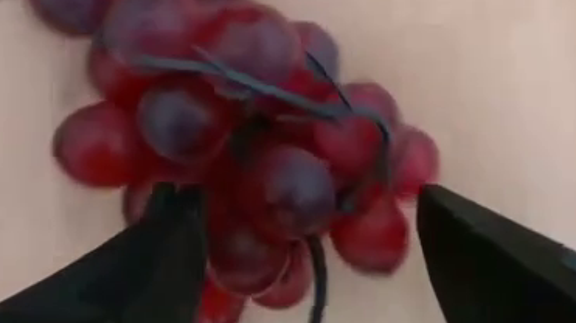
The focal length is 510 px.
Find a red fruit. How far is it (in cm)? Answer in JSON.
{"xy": [95, 143], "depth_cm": 10.6}
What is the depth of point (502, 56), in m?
0.131
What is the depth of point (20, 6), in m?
0.139
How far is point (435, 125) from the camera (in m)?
0.131
